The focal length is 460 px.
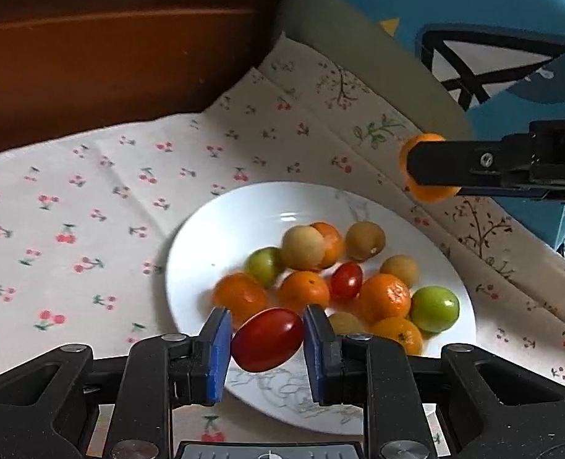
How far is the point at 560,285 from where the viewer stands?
28.3cm

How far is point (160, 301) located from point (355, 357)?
0.178 meters

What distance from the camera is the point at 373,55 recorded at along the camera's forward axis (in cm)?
34.5

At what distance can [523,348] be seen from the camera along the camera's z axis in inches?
11.68

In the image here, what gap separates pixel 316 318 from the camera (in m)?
0.137

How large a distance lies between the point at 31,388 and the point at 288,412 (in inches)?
6.21

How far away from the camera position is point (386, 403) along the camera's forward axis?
77 millimetres

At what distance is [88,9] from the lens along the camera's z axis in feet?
0.973

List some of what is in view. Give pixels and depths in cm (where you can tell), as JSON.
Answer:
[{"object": "orange", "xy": [422, 191]}, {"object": "plate", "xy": [203, 249], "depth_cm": 28.9}, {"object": "red tomato", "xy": [267, 339], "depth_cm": 14.4}]

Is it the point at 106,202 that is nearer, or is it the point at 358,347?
the point at 358,347

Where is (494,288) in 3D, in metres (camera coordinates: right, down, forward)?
(0.155, 0.044, 0.313)

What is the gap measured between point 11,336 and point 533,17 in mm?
359

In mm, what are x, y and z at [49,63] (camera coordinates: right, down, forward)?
(-180, -127, 308)

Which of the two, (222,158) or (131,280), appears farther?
(222,158)

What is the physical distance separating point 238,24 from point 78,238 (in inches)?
9.50

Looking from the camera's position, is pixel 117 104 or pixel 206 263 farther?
pixel 117 104

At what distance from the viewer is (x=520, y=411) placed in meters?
0.066

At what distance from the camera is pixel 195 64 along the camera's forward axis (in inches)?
15.42
